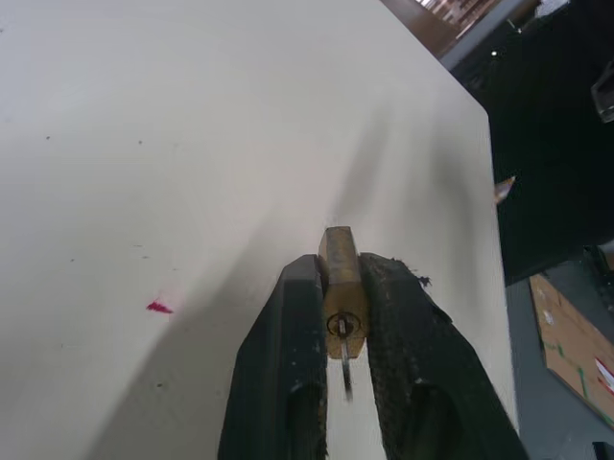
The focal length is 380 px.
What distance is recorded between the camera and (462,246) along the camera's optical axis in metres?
0.266

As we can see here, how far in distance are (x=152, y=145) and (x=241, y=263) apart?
2.21 inches

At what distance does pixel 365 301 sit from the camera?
8.7cm

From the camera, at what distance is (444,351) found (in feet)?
0.213

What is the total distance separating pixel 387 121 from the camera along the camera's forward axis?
0.992ft

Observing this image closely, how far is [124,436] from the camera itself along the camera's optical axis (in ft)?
0.301

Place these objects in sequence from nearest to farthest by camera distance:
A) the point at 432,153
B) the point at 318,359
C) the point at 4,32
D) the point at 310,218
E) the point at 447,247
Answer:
the point at 318,359
the point at 4,32
the point at 310,218
the point at 447,247
the point at 432,153

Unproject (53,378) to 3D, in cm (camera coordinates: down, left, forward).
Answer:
(3.5, 6.1, 8.9)

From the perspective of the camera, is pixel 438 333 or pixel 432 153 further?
pixel 432 153

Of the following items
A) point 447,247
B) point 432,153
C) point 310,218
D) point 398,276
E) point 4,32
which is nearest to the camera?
point 398,276

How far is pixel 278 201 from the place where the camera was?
0.561 ft

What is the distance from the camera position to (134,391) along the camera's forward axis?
9.8cm

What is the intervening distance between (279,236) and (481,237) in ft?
0.655

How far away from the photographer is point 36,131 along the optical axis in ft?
0.382

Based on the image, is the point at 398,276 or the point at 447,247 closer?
the point at 398,276

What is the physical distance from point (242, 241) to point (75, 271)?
5.8 cm

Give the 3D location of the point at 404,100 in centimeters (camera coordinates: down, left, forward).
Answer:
(-12.5, -9.0, 35.8)

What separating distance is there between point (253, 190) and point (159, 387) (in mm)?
89

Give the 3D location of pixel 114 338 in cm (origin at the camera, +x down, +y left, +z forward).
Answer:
(2.9, 5.3, 10.1)

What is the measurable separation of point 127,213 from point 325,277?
0.072 metres

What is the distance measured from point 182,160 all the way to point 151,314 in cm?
6.5

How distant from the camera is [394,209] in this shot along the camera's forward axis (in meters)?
0.235
